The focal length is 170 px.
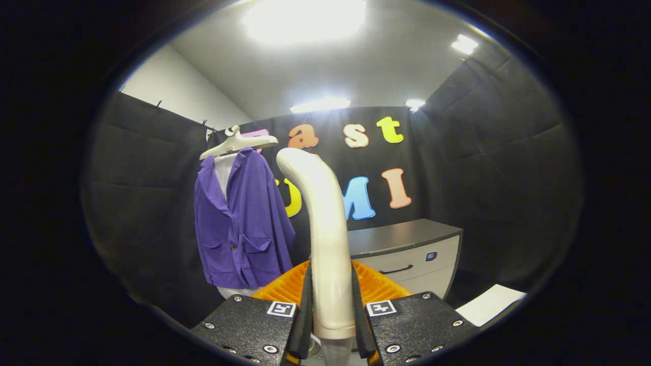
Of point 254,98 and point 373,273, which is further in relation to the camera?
point 254,98

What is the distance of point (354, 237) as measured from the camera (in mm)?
625

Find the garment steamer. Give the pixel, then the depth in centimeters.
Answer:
(325, 229), 12.9 centimeters

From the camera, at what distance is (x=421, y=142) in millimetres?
1002

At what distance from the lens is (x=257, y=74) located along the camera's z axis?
1.848 m

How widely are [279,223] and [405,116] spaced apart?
4.016 feet

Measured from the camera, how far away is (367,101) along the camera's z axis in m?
2.923

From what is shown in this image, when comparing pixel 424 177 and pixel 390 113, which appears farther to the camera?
pixel 390 113

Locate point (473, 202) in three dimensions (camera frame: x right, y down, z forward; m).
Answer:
(0.701, 0.071, 0.597)

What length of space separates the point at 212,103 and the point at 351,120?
2.334 m

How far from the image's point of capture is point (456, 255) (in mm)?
417

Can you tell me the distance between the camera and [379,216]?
1022 mm

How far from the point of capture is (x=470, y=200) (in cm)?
62.0

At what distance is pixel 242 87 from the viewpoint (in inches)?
81.70

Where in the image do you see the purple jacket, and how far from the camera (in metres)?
(242, 223), 0.463 metres

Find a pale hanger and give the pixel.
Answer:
[237, 143]

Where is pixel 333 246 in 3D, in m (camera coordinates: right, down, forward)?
(0.002, 0.049, 0.119)

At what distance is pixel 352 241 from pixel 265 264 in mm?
323

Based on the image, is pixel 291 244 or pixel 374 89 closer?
pixel 291 244

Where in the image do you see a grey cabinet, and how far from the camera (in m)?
(407, 254), 0.444 m

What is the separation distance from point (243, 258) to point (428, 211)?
101.6cm
